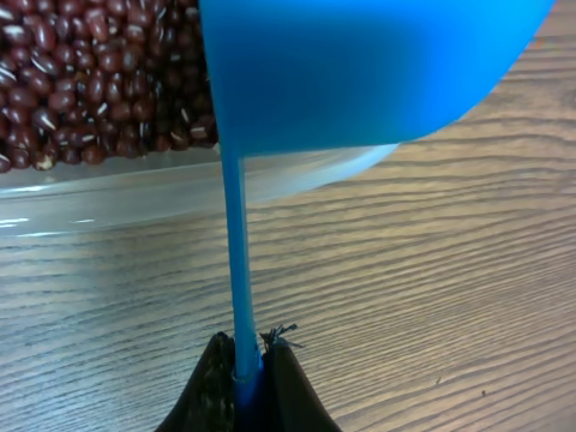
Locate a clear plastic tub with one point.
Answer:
[61, 203]

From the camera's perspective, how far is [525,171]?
9.35 inches

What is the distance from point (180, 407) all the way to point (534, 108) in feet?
0.815

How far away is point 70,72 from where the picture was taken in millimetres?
113

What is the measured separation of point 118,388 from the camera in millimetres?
171

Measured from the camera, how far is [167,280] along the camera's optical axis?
169mm

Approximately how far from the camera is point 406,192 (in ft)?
0.684

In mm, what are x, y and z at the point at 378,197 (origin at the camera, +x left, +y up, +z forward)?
(-46, 9, 202)

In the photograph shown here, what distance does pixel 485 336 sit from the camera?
255 mm

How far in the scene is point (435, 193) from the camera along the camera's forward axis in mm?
216

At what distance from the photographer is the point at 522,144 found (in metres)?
0.232

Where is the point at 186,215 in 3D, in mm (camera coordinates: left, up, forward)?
(44, 0, 167)

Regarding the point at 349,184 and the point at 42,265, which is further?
the point at 349,184

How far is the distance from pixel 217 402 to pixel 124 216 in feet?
0.367

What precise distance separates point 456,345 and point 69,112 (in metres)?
0.243

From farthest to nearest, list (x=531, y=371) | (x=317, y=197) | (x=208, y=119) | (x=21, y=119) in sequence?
1. (x=531, y=371)
2. (x=317, y=197)
3. (x=208, y=119)
4. (x=21, y=119)

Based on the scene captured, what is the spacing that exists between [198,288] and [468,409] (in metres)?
0.205

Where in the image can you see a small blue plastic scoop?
(360, 72)

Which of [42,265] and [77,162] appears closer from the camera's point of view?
[77,162]
